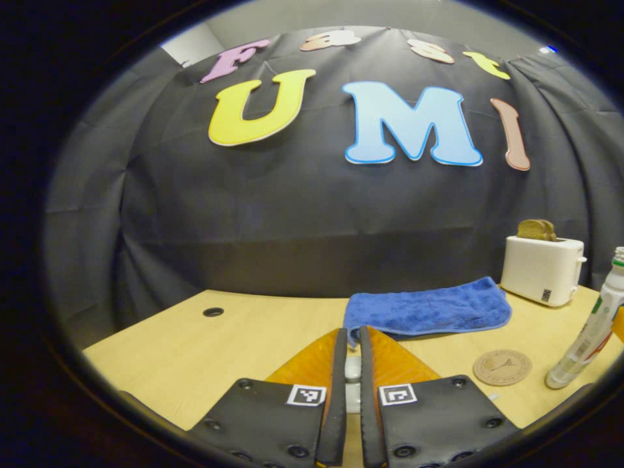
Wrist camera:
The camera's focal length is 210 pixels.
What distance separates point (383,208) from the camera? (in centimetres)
46.0 centimeters

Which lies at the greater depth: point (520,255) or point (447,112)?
Point (447,112)

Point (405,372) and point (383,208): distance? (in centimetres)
43.5 centimeters

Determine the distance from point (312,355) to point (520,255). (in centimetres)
52.5 centimeters

